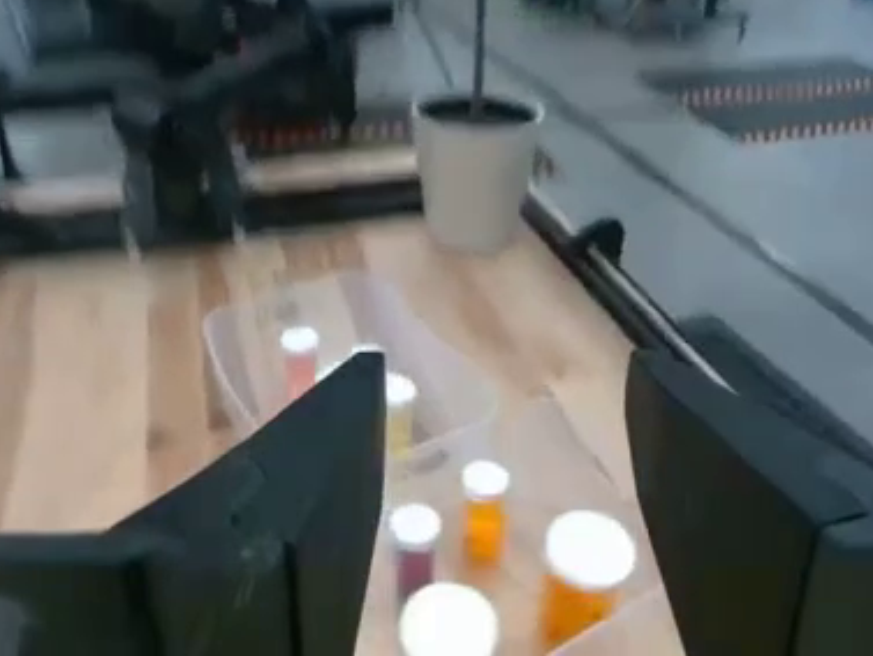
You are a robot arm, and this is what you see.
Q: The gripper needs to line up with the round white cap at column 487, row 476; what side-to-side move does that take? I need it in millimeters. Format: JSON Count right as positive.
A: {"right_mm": 34}
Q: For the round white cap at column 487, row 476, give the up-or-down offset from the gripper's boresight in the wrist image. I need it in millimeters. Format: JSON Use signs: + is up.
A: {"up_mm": -226}
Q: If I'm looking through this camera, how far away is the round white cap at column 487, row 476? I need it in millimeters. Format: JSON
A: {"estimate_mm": 441}
